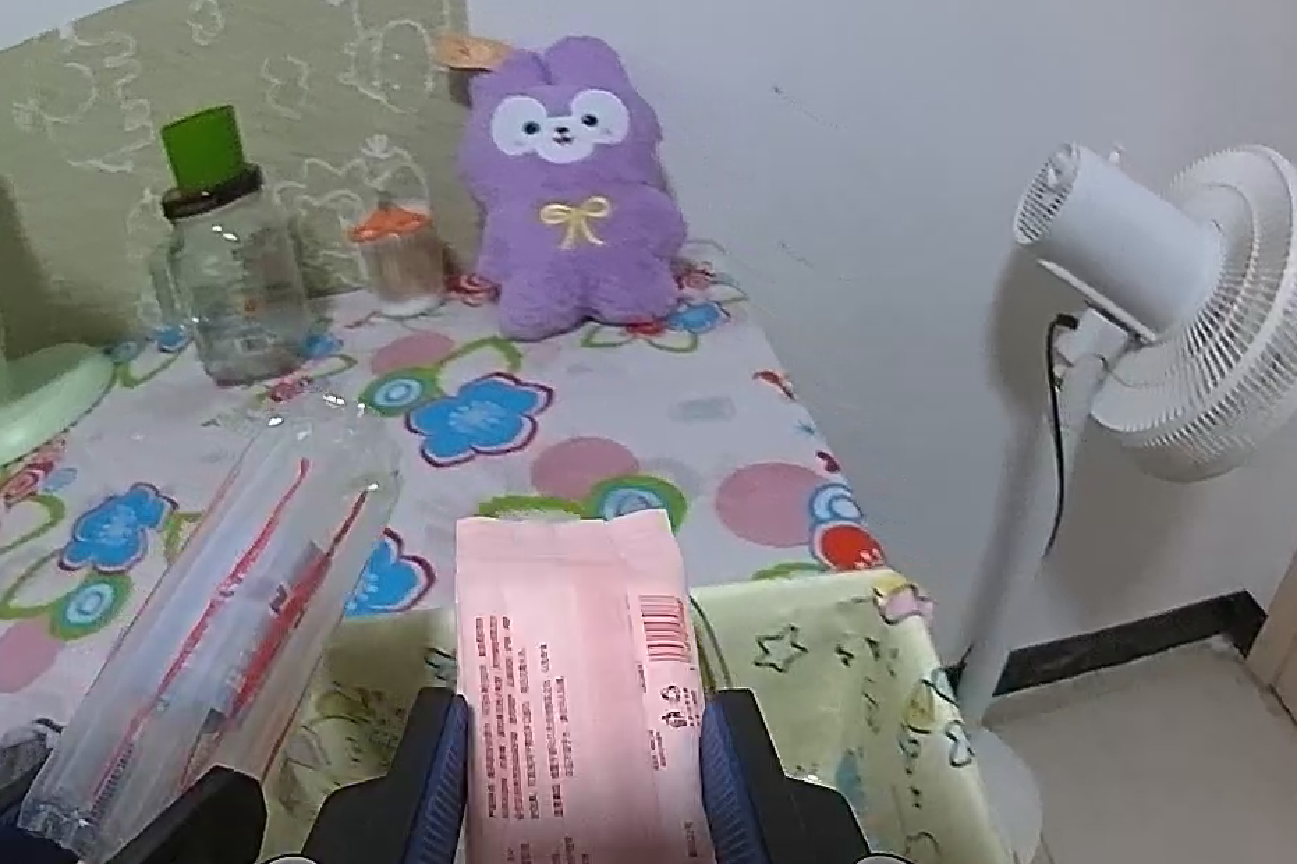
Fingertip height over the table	0.137 m.
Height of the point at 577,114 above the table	0.132 m.
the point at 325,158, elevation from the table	0.116 m.
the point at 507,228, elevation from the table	0.071 m.
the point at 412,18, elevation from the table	0.212 m.
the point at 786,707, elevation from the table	0.056 m.
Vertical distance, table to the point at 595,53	0.166 m.
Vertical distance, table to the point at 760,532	0.000 m.
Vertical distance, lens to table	0.243 m.
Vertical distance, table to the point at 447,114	0.131 m.
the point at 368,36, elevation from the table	0.205 m.
